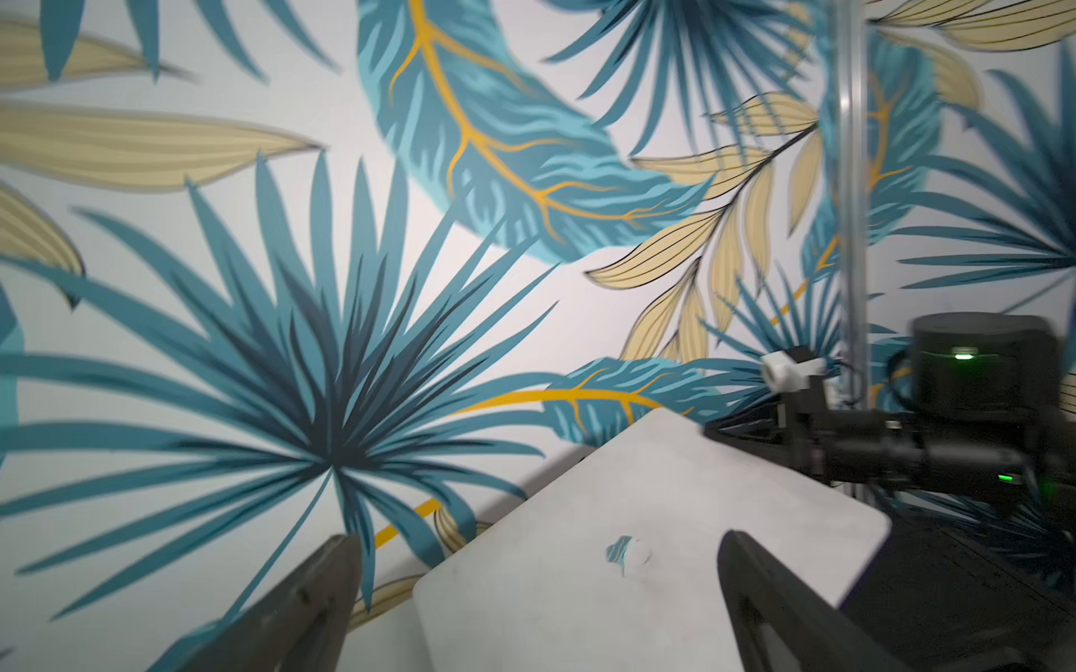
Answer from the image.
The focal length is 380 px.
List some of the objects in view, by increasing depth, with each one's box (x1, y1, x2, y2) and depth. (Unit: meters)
small teal white object: [605, 535, 651, 576]; 0.306 m
metal pole: [831, 0, 870, 408]; 0.642 m

